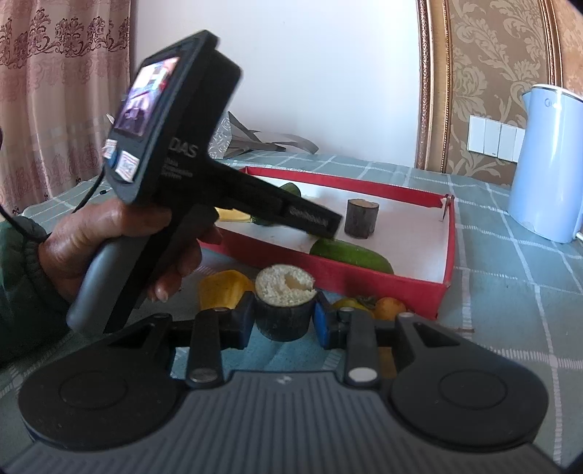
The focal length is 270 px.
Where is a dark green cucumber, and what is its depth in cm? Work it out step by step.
Position in the image: (339, 251)
Edge pixels: (313, 244), (390, 264)
Size in the image = sqrt((390 - 313)**2 + (264 - 244)**2) = 80 px
True size ~ 6.4 cm
Distance from the camera = focal length * true size / size in the image = 270 * 6.4 / 80 = 21.6 cm
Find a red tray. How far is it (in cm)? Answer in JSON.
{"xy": [422, 296], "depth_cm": 17.0}
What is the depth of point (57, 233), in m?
0.133
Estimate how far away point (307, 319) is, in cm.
12.6
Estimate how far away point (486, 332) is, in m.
0.156
